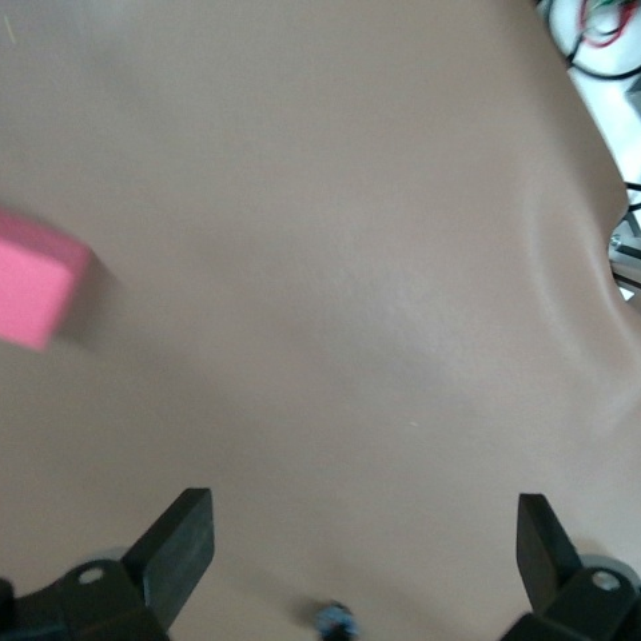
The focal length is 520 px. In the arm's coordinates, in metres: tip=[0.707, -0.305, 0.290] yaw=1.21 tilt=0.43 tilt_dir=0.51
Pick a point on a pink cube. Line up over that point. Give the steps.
Pink cube: at (24, 266)
Where the gripper would land: (267, 284)
Error right in the picture ≈ -0.148 m
Error up in the picture ≈ 0.043 m
Picture right, in the arm's axes = (cos(yaw), sin(yaw)) = (cos(1.21), sin(1.21)) = (0.353, 0.936)
Picture up, in the arm's axes = (-sin(yaw), cos(yaw)) = (-0.936, 0.353)
Move = error right * picture right + error up * picture up = -0.148 * (0.353, 0.936) + 0.043 * (-0.936, 0.353) = (-0.092, -0.123) m
New position = tip + move = (0.707, -0.305) + (-0.092, -0.123) = (0.615, -0.428) m
Distance to move = sqrt((-0.092)^2 + (-0.123)^2) = 0.154 m
Lined up already (within 0.02 m)? 0.154 >= 0.02, so no
